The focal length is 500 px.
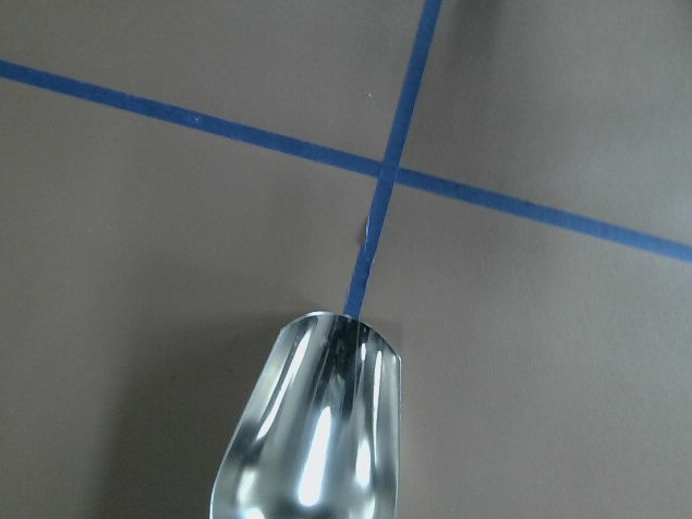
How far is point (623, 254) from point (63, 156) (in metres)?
0.354

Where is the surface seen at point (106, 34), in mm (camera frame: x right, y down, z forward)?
(-148, -139, 311)

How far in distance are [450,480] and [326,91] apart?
0.830ft

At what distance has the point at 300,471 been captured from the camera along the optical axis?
10.88 inches

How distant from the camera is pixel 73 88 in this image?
0.309 m

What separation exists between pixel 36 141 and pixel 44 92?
31mm

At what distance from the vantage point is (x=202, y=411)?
30.6cm

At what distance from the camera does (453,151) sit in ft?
1.038

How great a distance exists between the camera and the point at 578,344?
0.316 m

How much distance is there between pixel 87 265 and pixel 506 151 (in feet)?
0.879

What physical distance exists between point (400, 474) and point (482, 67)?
260 mm

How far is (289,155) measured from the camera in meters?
0.312

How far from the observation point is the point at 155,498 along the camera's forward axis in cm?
30.3

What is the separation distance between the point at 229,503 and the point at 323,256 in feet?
0.483

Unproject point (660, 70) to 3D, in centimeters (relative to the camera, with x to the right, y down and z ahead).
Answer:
(20.3, -12.2, 32.3)

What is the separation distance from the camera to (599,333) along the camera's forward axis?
317 millimetres

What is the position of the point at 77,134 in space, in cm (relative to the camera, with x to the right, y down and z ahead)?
(-16.4, -7.6, 30.8)

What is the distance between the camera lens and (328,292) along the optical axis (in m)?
0.311
